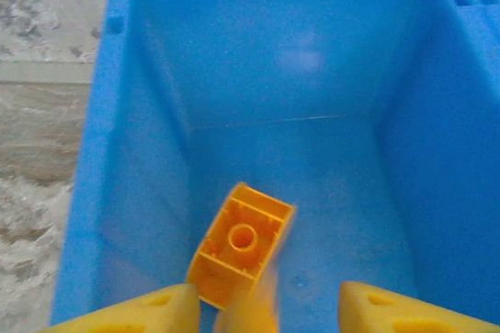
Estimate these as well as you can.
Q: Please report the left/right offset of the orange brick near (240, 245) from the gripper.
A: left by 1.2 cm
Q: Would the gripper still be short of the orange brick near (240, 245) after advancing 10 cm in the direction it points?
1) No
2) Yes
A: 1
